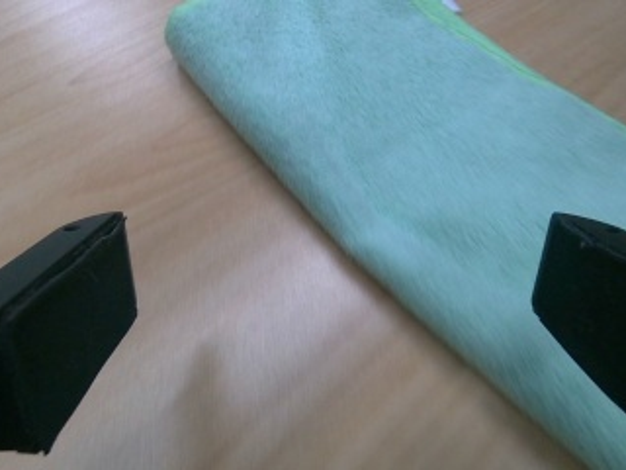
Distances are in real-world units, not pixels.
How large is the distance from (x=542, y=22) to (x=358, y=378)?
7.95 inches

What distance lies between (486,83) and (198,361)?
0.529 ft

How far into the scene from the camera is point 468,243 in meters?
0.152

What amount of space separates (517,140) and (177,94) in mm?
145

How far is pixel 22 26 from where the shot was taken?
202 mm

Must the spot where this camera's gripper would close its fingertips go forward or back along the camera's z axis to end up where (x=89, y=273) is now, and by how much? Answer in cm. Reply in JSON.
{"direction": "back", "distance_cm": 3.9}

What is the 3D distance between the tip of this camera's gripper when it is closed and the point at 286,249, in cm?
4.3

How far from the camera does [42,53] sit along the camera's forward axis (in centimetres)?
19.3

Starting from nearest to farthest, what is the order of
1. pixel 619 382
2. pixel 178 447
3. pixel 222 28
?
pixel 619 382 < pixel 178 447 < pixel 222 28

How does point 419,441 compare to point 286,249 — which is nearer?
point 419,441

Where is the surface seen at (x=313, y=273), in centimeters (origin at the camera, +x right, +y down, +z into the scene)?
(0.0, 1.3, 14.6)

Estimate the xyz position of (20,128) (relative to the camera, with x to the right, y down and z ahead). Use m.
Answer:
(-0.121, -0.044, 0.172)

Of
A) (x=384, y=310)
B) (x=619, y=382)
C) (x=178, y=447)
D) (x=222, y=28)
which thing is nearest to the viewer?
(x=619, y=382)

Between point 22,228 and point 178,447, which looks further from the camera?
point 22,228

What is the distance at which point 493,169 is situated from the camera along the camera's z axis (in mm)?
167

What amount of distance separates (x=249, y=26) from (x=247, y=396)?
15.0 centimetres

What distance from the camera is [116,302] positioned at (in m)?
0.081

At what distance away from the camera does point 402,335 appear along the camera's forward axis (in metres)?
0.137

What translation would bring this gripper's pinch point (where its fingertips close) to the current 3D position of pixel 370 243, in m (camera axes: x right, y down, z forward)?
(0.012, 0.001, 0.038)

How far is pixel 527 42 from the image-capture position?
0.207 meters

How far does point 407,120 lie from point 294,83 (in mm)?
49

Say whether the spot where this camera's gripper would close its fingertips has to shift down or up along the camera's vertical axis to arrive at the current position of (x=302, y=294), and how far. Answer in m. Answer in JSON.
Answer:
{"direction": "down", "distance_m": 0.018}

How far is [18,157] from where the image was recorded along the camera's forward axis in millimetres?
165

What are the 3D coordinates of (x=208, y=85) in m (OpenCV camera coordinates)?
(-0.043, -0.062, 0.175)

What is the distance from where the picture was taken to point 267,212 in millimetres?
157

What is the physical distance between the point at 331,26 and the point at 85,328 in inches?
6.69
